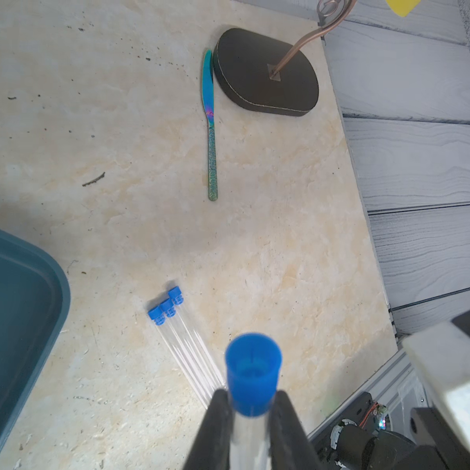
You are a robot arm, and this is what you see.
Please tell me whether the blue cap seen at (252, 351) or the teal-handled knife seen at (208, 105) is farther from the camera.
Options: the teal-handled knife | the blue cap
the teal-handled knife
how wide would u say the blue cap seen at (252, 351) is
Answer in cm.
1.4 centimetres
